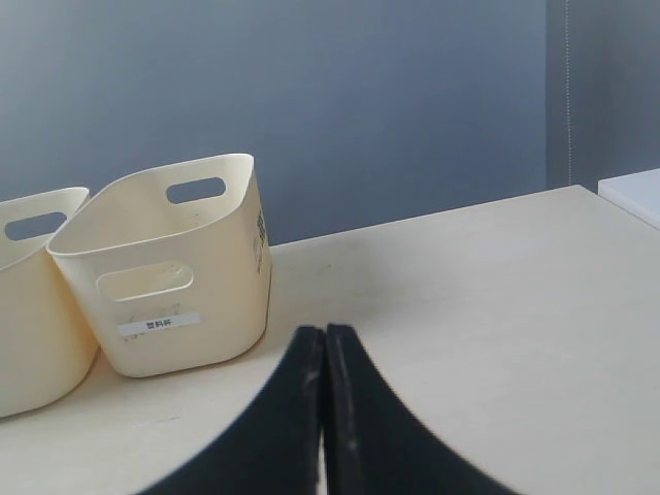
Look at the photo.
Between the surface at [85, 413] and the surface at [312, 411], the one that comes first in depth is the surface at [312, 411].
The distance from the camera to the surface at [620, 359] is 0.391 m.
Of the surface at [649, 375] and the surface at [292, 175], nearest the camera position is the surface at [649, 375].
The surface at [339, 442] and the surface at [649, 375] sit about 0.383 m from each other.
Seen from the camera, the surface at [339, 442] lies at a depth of 0.076 m.
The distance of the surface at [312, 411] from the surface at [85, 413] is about 0.450 m.
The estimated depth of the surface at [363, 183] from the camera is 0.991 m.
